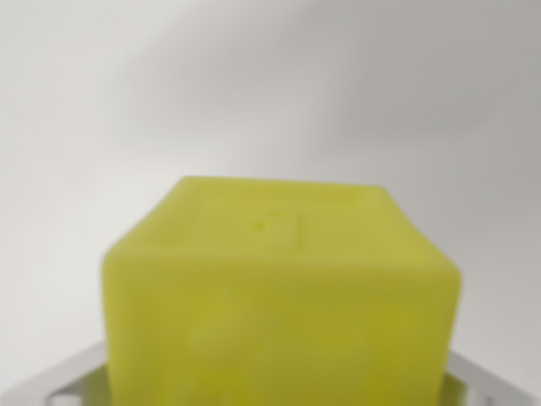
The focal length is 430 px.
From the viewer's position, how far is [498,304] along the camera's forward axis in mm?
230

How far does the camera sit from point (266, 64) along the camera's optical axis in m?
0.192

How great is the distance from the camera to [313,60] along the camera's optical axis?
192 millimetres

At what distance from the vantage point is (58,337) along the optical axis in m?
0.235

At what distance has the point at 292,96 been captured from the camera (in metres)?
0.197

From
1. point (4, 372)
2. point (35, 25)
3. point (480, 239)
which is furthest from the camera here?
point (4, 372)

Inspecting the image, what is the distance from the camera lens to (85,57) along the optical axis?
191 mm

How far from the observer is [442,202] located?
213 mm

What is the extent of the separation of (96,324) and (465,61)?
226 mm

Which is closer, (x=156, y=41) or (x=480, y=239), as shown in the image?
(x=156, y=41)

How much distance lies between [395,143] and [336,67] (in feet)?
0.149

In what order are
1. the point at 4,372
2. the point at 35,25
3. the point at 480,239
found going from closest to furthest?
the point at 35,25 < the point at 480,239 < the point at 4,372

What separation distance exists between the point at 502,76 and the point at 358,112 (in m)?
0.065

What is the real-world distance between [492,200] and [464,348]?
0.086m

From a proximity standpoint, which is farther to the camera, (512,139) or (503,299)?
(503,299)

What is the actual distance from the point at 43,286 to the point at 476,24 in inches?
9.62

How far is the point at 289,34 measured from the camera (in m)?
0.188

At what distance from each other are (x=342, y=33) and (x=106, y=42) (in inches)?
4.08

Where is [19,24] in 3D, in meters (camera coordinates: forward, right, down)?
(0.187, -0.112, -0.078)

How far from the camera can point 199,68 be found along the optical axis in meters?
0.193

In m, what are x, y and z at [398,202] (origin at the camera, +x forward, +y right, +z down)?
(0.213, 0.060, -0.001)

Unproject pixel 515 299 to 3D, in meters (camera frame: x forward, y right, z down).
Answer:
(0.229, 0.126, 0.051)

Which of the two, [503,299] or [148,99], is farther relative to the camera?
[503,299]
